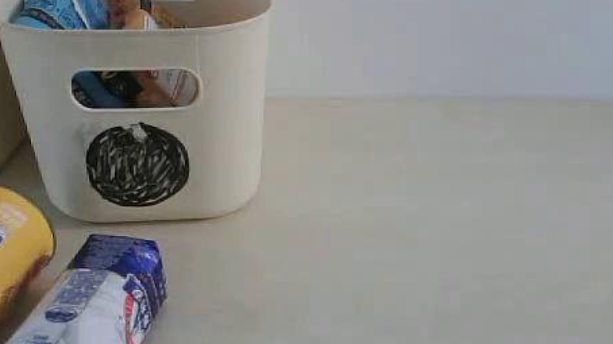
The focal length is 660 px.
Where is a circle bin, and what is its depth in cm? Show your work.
Pixel: (208, 139)
Edge pixels: (15, 84), (263, 84)
Apparent span = 263 - 15 = 248 px
Physical span ~ 15.6 cm
Distance = focal length * physical span / apparent span = 660 * 15.6 / 248 = 41.5 cm
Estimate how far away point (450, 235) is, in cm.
47.5
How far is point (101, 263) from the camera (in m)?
0.365
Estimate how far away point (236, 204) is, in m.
0.492
